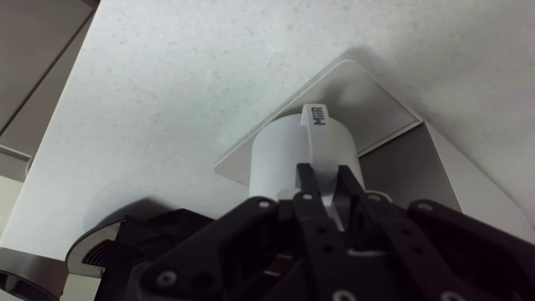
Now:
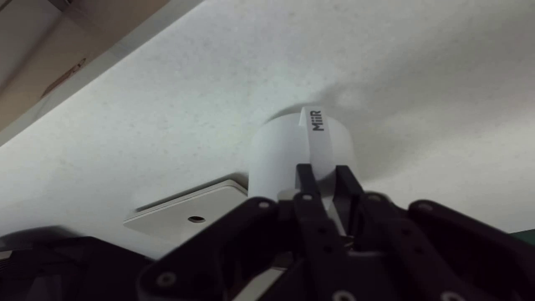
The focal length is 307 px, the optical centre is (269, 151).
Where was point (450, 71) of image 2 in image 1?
out of view
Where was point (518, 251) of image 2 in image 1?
on the gripper
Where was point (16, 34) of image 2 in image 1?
hidden
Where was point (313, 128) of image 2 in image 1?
moved
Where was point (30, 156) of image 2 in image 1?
[100, 88]
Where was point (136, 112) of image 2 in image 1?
out of view
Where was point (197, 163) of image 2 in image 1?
[293, 46]
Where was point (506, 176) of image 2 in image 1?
out of view
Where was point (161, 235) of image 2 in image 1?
hidden
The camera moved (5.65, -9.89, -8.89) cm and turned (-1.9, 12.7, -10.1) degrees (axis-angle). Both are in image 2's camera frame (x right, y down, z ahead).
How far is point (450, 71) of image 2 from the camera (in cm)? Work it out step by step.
Same point in image 1: out of view, so can't triangulate
Depth by eye ≈ 22.0 cm
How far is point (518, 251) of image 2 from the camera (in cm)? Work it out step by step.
Same point in image 1: it moves with the camera, so can't triangulate
Depth by eye ≈ 9.6 cm
